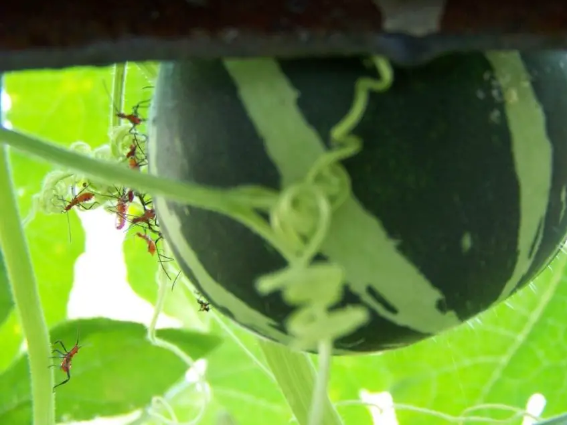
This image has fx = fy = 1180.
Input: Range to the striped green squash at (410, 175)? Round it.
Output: 32 cm
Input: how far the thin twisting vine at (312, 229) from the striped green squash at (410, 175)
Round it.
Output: 4 cm
